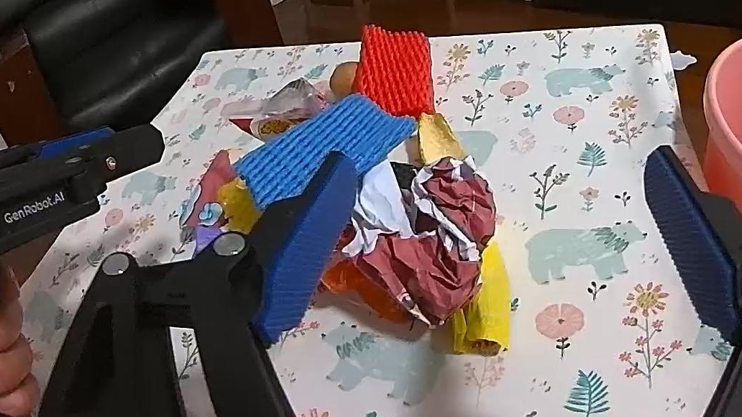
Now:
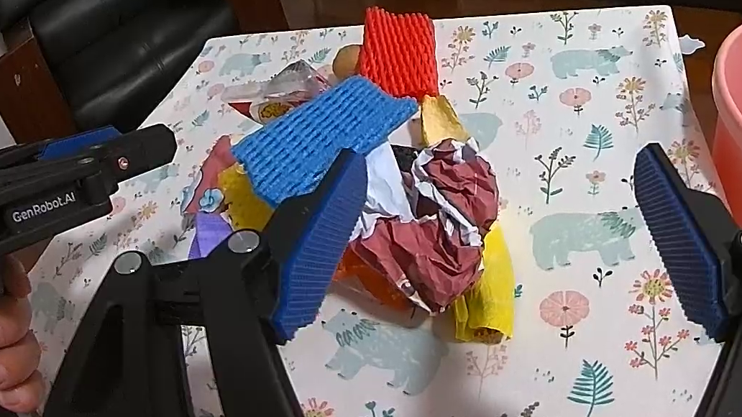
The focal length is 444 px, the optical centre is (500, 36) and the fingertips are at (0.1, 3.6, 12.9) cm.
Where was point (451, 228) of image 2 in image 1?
[450, 243]
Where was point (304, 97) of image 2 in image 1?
[304, 115]
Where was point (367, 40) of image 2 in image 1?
[363, 58]
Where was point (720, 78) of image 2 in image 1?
[711, 96]
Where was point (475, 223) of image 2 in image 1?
[473, 239]
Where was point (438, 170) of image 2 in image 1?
[437, 187]
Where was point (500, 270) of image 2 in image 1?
[497, 284]
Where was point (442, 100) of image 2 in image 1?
[438, 117]
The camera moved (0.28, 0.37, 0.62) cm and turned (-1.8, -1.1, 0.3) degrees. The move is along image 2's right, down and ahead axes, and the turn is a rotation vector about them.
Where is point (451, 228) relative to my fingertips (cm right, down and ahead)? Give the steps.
Same point in image 1: (450, 243)
Lens distortion: too large to triangulate
Depth ≈ 17.7 cm
Right of the camera ≈ -2.1 cm
Down from the camera ≈ 8.2 cm
Offset = (right, down, depth) − fingertips = (-2.1, 8.2, 17.7) − (0.1, 3.6, 12.9) = (-2.2, 4.6, 4.8) cm
Would the fingertips close on that exact spot? no
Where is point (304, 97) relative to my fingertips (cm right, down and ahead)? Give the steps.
Same point in image 1: (304, 115)
Lens distortion: significant, but it mostly cancels in the depth
Corrected for the turn = (304, 115) rotated by (1.8, 1.1, -0.3) degrees = (315, 101)
Parallax in x = 315 − 304 = 11 px
Pixels from centre = 315 − 500 = -185 px
Depth = (focal length × move right − pixels from centre × move ahead) / parallax = (444 × 0.28 − (-185) × 0.62) / 11 = (124.32 − (-114.7)) / 11 = 239.02 / 11 = 21.7 cm
Right of the camera ≈ -10.4 cm
Down from the camera ≈ 3.2 cm
Offset = (right, down, depth) − fingertips = (-10.4, 3.2, 21.7) − (0.1, 3.6, 12.9) = (-10.5, -0.4, 8.8) cm
Would the fingertips close on that exact spot? no
